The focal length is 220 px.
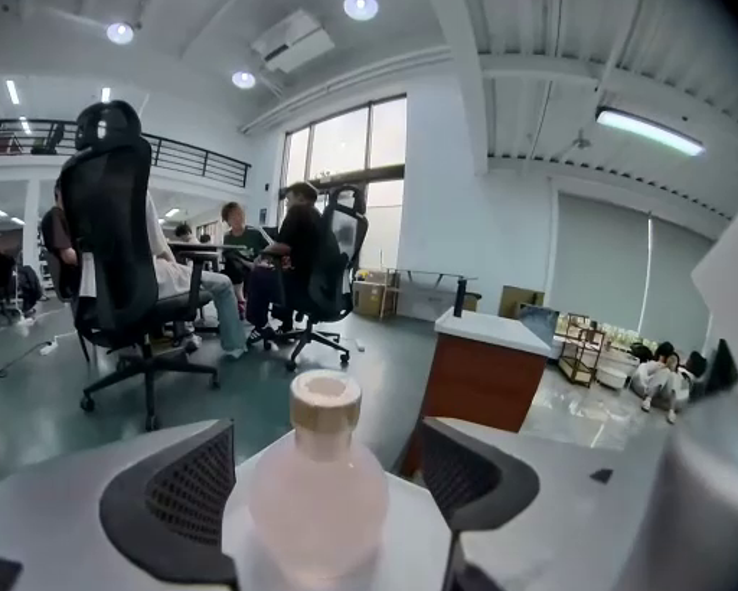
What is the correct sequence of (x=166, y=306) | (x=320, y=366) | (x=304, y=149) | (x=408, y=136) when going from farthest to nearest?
1. (x=304, y=149)
2. (x=408, y=136)
3. (x=320, y=366)
4. (x=166, y=306)

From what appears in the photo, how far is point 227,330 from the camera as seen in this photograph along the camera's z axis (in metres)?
1.15

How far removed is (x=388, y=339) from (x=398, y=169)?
3.34 m

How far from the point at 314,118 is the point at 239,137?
2238 millimetres

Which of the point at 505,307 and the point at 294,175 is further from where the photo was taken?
the point at 294,175

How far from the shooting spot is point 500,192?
3.01 metres

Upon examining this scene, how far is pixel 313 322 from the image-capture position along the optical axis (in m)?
1.40

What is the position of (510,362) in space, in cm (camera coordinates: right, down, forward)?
(50.2, 22.1, 68.9)

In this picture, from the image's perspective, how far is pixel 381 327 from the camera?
8.539ft

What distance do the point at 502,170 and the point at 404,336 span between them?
9.742 ft

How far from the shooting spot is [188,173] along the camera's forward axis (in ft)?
12.23

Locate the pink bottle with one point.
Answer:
(319, 502)

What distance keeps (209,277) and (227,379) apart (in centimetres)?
56.9

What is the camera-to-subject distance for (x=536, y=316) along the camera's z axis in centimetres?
235.6

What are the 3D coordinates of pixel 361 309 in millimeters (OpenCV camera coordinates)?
(-121, 213, 3409)

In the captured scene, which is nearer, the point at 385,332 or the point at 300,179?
the point at 385,332

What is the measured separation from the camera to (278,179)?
511.9 cm

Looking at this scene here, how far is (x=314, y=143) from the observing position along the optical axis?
4767 millimetres
